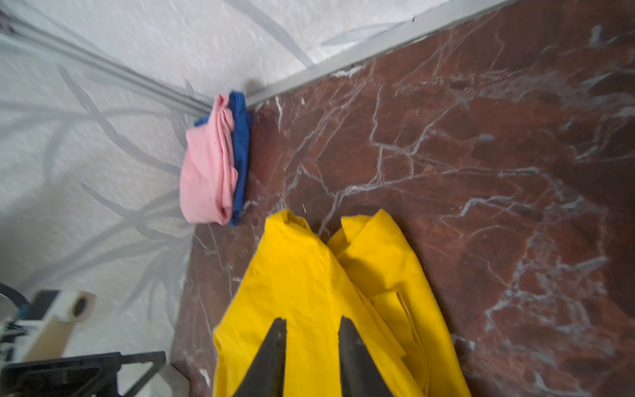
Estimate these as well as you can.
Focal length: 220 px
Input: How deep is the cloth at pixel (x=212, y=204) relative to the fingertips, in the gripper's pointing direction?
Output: 11.0 inches.
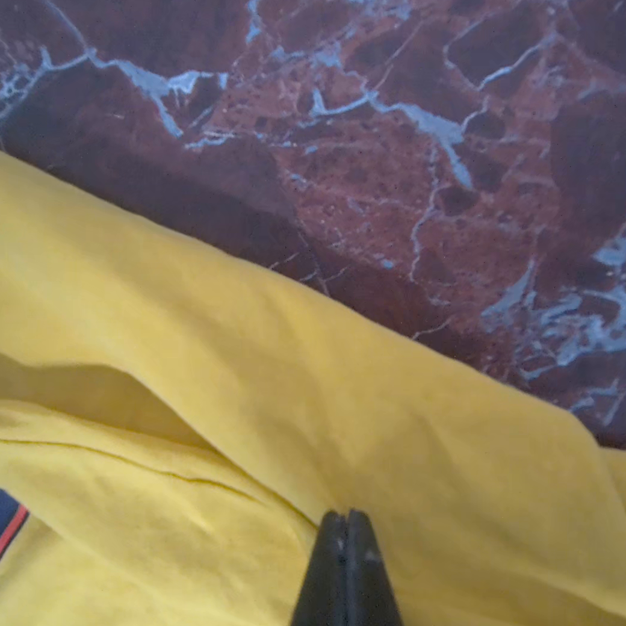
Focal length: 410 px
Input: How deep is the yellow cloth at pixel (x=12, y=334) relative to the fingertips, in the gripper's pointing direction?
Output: 1.9 inches.
